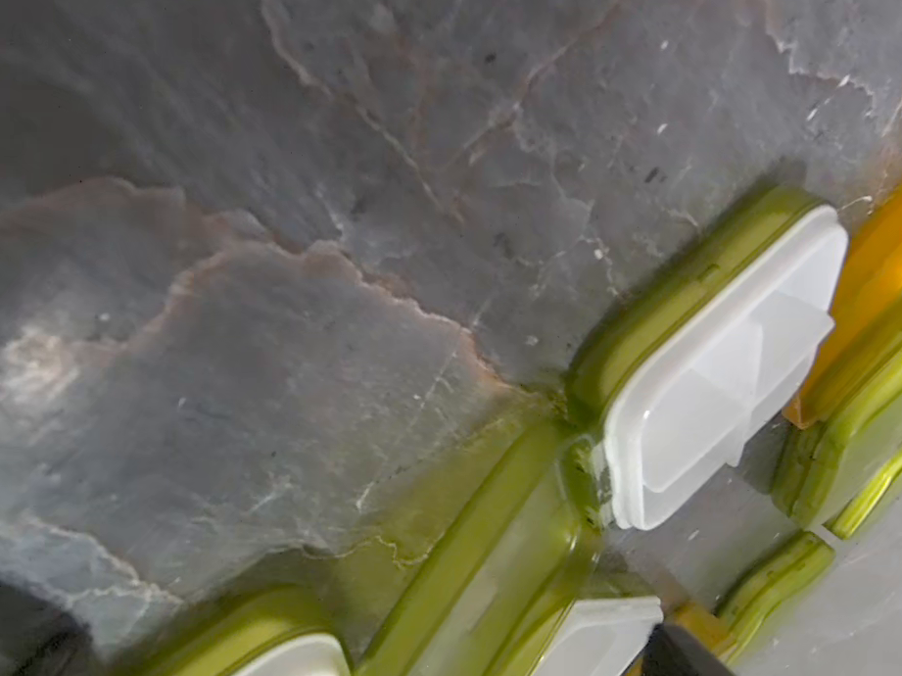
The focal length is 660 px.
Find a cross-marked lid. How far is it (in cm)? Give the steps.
Position in the image: (702, 362)
Edge pixels: (602, 458), (846, 236)
Span in pixels = √((846 − 602)² + (458 − 236)²) = 330 px
True span ≈ 6.5 cm
Distance from the camera = focal length × true span / span in pixels = 660 × 6.5 / 330 = 13.0 cm
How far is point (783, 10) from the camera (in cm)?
11.1
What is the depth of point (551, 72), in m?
0.089
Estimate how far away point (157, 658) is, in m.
0.106
